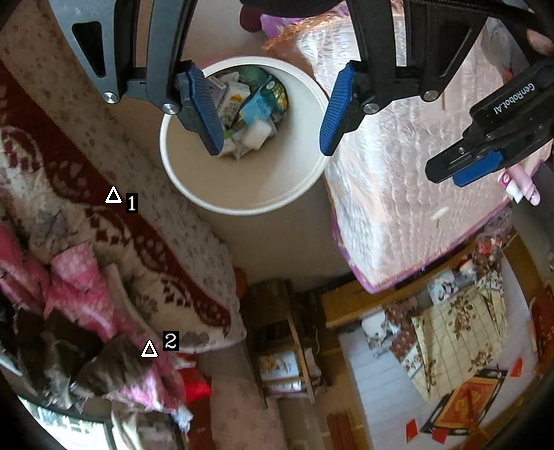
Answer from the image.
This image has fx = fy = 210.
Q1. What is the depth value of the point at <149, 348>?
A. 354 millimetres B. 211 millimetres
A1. A

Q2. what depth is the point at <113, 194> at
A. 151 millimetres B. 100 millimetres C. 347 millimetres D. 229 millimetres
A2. C

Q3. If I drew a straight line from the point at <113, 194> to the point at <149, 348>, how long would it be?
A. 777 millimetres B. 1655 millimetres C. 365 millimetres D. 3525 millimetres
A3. C

